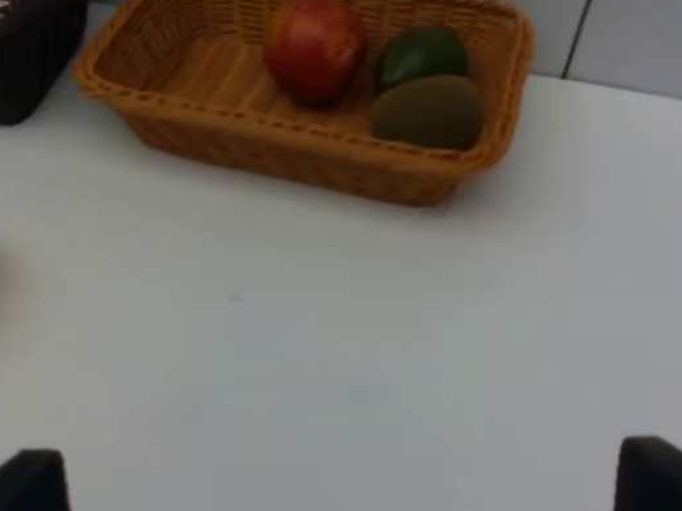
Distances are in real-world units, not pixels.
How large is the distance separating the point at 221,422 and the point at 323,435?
5.8cm

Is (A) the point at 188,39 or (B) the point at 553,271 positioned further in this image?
(A) the point at 188,39

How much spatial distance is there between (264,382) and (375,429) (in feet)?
0.233

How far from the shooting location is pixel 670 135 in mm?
636

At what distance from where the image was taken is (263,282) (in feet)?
1.682

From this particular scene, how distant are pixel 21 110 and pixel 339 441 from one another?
363 mm

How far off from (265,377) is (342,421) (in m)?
0.054

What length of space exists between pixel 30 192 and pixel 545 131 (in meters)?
0.393

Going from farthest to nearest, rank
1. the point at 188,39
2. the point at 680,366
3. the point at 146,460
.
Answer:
the point at 188,39, the point at 680,366, the point at 146,460

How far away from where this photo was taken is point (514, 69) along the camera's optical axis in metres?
0.568

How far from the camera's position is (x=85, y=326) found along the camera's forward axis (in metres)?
0.483

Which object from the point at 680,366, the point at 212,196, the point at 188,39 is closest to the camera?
the point at 680,366

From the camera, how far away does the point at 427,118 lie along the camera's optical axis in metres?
0.528

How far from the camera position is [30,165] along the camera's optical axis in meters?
0.582

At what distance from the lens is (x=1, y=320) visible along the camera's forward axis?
0.482 metres

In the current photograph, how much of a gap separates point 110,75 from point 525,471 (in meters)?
0.383

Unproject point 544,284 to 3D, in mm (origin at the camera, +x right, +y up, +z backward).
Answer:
(133, -19, -523)

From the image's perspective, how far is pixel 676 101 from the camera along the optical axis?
667 mm

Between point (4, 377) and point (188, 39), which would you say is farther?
point (188, 39)

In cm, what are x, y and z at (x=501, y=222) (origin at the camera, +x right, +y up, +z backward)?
(11.3, 2.3, -56.1)

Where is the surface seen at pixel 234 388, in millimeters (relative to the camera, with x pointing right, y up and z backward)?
(-62, -78, -456)

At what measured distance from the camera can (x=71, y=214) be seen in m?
0.548

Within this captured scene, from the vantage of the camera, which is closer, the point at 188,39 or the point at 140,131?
the point at 140,131
